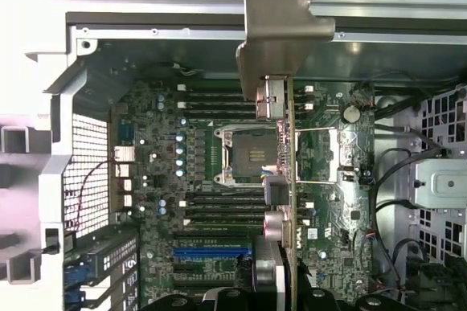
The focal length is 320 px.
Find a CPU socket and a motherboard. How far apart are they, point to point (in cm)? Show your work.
CPU socket: pixel (249, 145), depth ≈ 37.9 cm
Motherboard: pixel (204, 153), depth ≈ 38.0 cm
Difference across the image ≈ 5.5 cm
Depth difference = 38.0 - 37.9 = 0.1 cm
Straight-line distance = sqrt(difference across the image^2 + depth difference^2) = sqrt(5.5^2 + 0.1^2) = 5.5 cm
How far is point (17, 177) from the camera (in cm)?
39.1
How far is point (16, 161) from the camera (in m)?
0.390
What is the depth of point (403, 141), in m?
0.397
